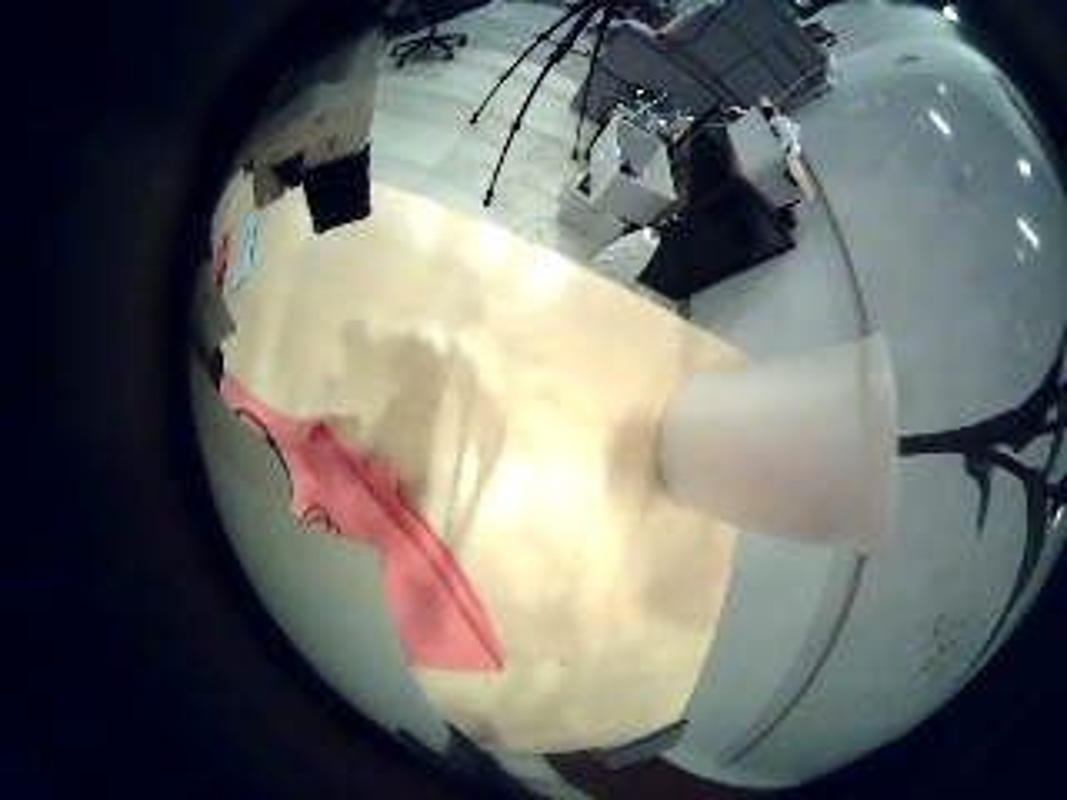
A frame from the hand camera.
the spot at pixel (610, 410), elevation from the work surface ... 0 mm
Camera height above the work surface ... 212 mm
